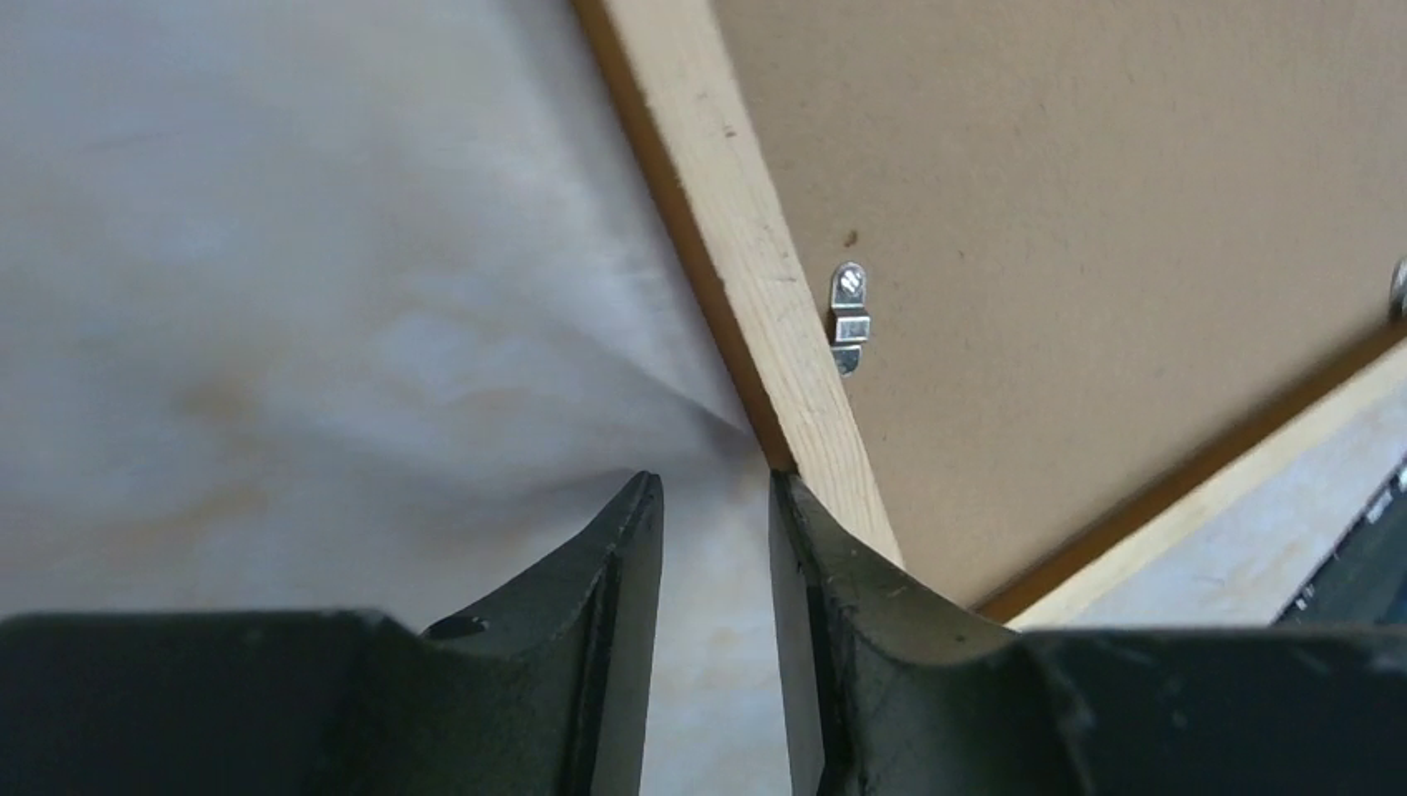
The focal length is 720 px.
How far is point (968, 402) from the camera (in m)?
0.175
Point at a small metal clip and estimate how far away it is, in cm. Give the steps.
Pixel: (847, 282)
Edge pixels: (850, 262), (850, 373)
Apparent size = 373 − 262 = 111 px
True size ≈ 2.4 cm
Depth = focal length × true size / apparent size = 720 × 2.4 / 111 = 15.6 cm
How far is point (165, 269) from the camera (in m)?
0.107
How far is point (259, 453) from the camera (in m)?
0.121
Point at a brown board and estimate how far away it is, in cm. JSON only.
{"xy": [1100, 174], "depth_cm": 16.6}
